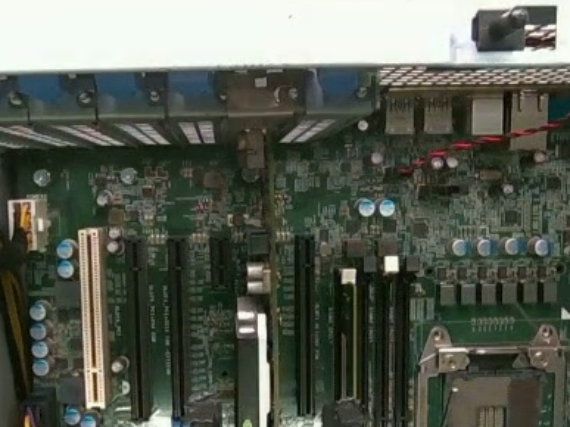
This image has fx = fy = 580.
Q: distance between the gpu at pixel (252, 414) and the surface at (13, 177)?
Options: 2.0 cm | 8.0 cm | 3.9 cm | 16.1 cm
16.1 cm

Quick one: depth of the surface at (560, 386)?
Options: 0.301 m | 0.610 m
0.301 m

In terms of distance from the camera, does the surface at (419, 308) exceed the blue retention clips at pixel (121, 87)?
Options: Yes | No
Yes

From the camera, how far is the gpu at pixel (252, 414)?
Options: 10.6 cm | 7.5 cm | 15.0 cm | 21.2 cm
21.2 cm

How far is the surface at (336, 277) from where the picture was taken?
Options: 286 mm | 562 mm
286 mm

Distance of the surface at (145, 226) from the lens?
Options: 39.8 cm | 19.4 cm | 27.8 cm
27.8 cm

